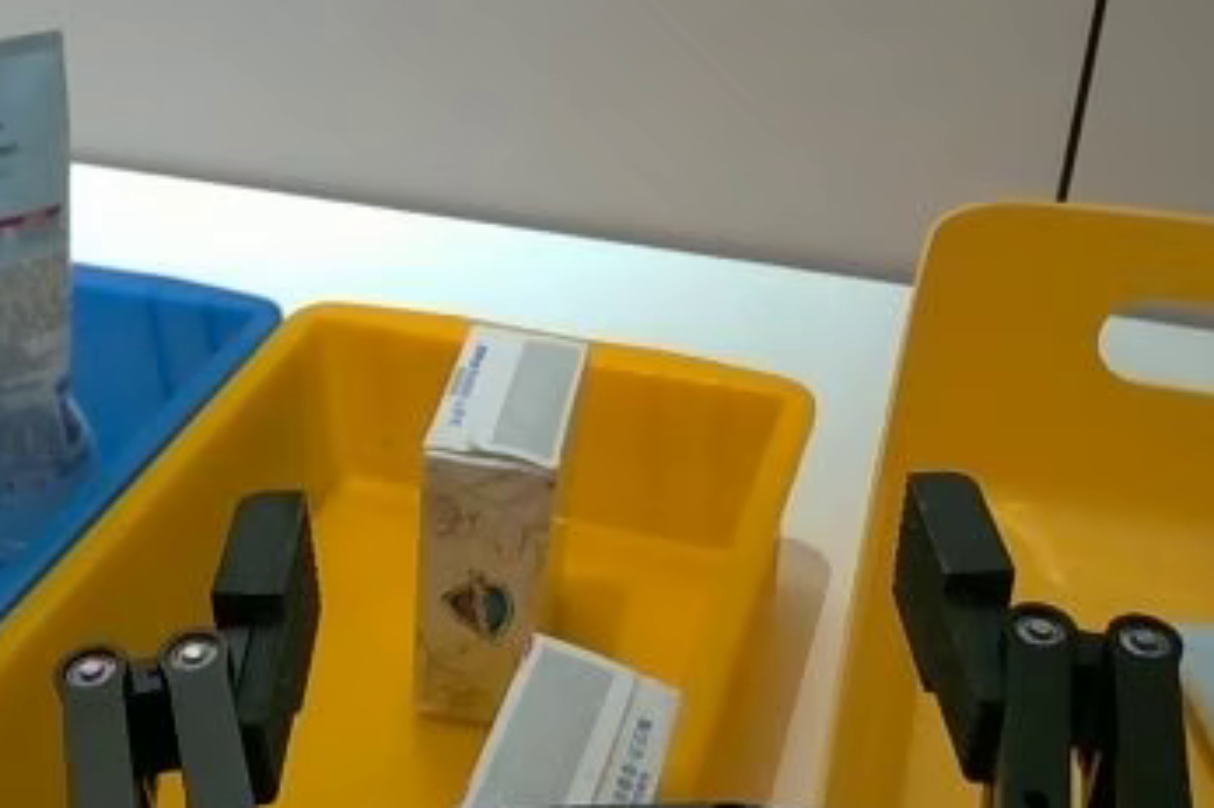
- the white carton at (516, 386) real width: 0.031 m
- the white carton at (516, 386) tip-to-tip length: 0.106 m
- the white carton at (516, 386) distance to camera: 0.354 m
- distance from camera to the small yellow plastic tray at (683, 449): 0.432 m
